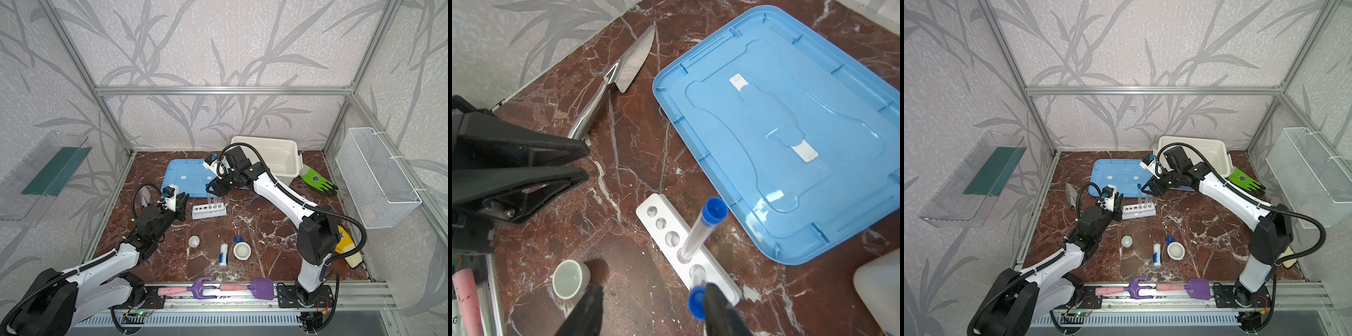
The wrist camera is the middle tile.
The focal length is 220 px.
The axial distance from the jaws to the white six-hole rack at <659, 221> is 15.4 cm.
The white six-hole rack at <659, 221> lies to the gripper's right.
